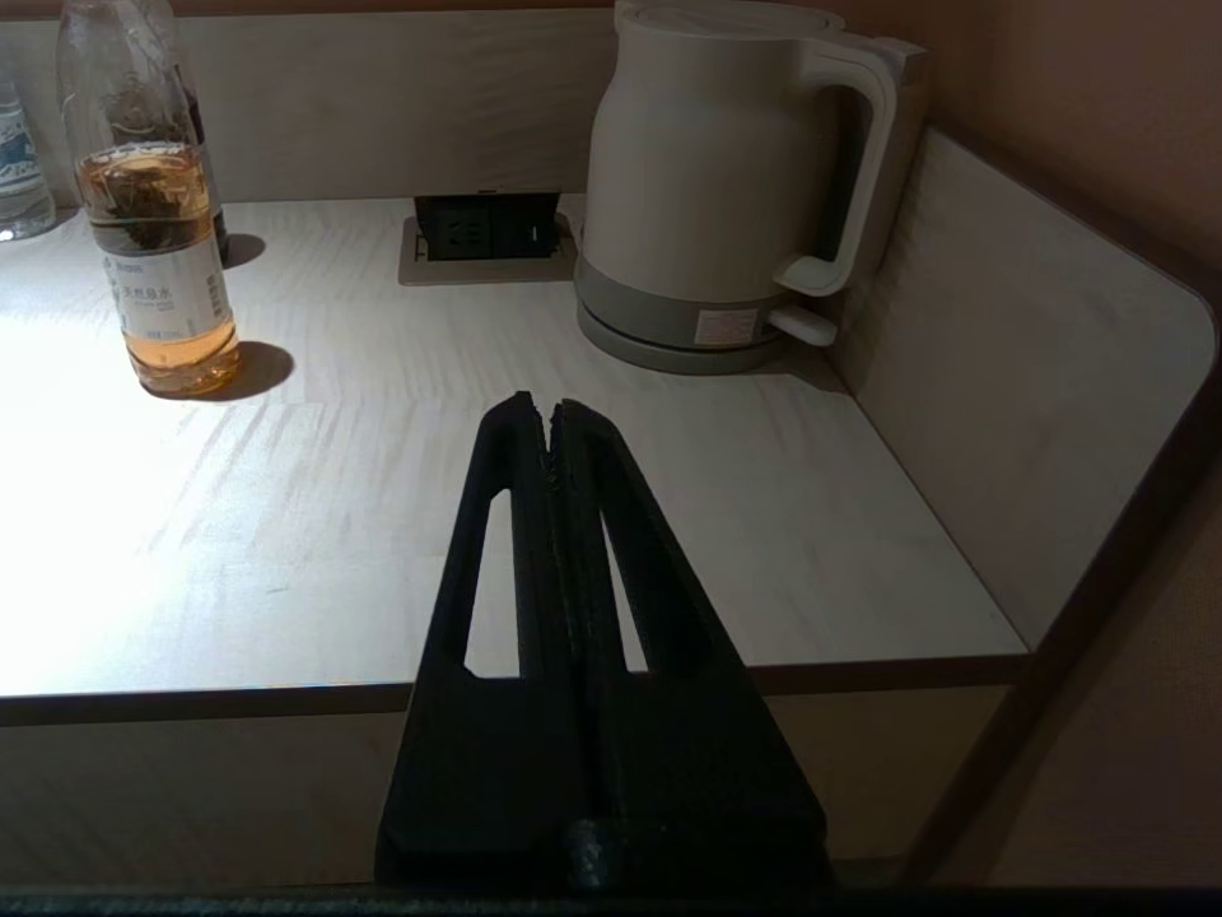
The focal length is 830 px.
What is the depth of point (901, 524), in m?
0.396
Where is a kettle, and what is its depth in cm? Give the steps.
Location: (703, 271)
Edge pixels: (589, 161), (892, 219)
Span in the image = √((892 - 589)² + (219 - 161)²) = 309 px
Actual span ≈ 16.9 cm
Depth = focal length × actual span / span in the image = 830 × 16.9 / 309 = 45.4 cm
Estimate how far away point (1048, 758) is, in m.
0.357
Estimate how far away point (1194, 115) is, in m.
0.275
